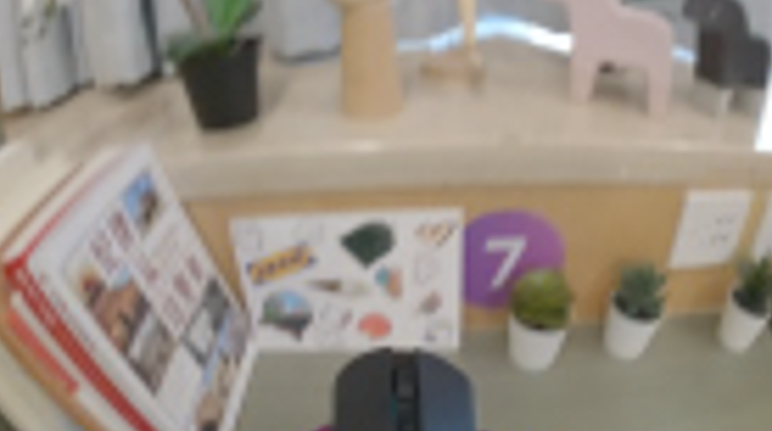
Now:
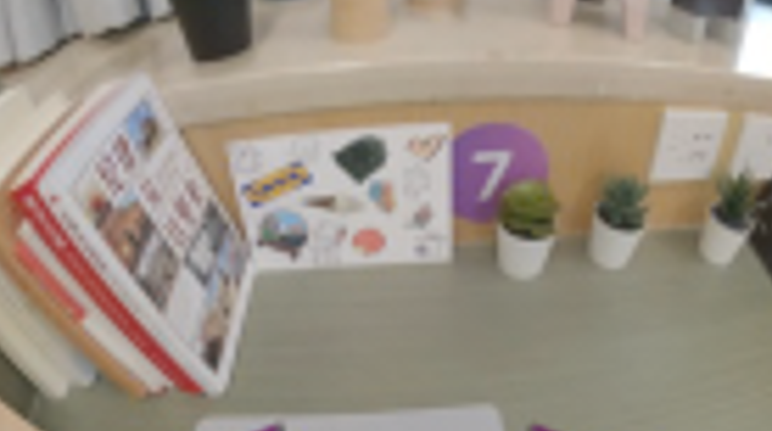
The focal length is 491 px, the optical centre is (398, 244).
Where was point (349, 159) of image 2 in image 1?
[356, 243]
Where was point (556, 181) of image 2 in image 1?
[571, 270]
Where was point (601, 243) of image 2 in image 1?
[616, 333]
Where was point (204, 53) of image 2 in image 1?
[211, 121]
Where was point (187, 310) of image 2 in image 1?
[182, 391]
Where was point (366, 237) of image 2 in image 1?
[372, 322]
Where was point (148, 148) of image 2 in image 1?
[147, 223]
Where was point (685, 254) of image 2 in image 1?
[703, 342]
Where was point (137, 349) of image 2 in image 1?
[130, 427]
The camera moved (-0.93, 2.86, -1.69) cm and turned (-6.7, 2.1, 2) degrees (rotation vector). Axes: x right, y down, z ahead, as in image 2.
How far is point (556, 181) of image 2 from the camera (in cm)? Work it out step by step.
Match in image 1: (571, 270)
Lens distortion: too large to triangulate
Estimated depth ≈ 47.7 cm
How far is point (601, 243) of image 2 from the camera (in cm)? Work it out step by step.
Match in image 1: (616, 333)
Lens distortion: too large to triangulate
Estimated depth ≈ 47.2 cm
